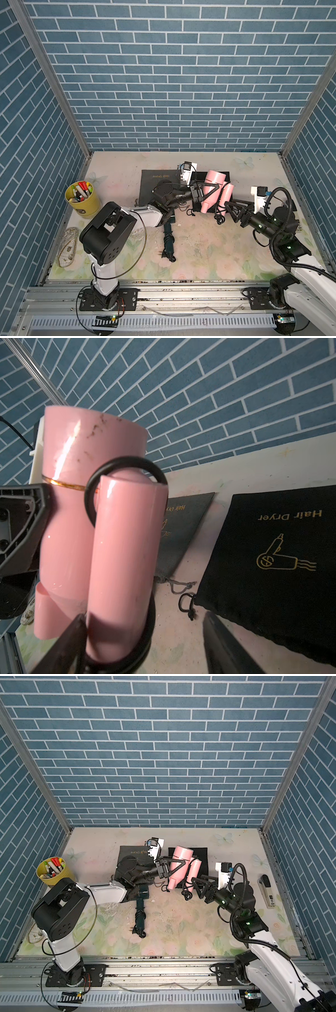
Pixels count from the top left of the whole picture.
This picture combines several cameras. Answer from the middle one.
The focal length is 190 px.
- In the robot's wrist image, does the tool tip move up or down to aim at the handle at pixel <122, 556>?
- up
